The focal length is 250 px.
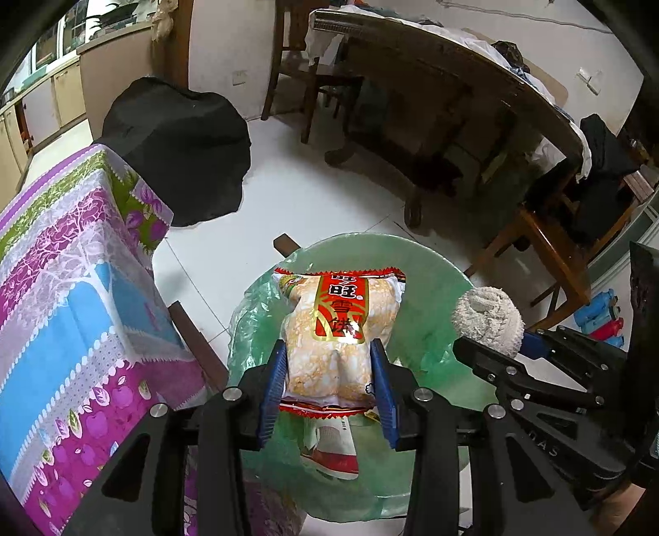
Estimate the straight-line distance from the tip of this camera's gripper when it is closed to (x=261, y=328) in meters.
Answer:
0.07

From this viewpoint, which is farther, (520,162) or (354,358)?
(520,162)

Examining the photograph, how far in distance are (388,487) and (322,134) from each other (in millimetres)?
1598

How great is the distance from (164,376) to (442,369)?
0.974 feet

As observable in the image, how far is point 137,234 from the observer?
0.37m

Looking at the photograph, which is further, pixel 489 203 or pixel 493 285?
pixel 489 203

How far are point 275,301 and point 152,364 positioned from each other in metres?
0.12

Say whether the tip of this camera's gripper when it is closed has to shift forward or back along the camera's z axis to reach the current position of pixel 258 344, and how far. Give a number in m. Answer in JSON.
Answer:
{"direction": "forward", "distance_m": 0.037}

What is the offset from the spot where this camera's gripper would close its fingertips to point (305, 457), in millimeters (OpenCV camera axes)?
(-16, 85, 12)

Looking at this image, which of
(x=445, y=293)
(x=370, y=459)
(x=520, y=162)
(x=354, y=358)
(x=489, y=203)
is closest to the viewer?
(x=354, y=358)

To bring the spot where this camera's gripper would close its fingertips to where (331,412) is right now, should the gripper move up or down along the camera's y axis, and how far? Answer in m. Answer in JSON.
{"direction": "down", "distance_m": 0.023}

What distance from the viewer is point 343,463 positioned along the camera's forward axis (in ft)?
0.51

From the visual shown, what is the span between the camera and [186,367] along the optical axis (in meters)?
0.27

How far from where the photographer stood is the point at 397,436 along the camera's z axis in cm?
6.1

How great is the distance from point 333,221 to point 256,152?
0.59m

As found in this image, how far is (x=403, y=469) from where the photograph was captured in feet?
0.54

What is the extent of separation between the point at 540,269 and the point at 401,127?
1.19 metres

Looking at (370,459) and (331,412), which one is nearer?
(331,412)

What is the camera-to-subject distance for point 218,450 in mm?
49

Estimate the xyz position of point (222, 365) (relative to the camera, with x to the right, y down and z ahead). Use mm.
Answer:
(-185, 146, 393)

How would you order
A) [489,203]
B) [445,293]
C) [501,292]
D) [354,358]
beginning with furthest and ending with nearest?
[489,203] > [445,293] > [501,292] > [354,358]

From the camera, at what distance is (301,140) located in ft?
4.12

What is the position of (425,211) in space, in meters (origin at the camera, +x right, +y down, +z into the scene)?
(0.458, -0.332, 1.118)

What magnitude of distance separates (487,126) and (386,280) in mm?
1635

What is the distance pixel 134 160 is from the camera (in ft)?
1.97

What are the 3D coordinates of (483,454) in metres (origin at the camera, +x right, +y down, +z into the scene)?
(0.044, 0.050, 0.050)

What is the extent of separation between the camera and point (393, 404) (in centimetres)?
7.3
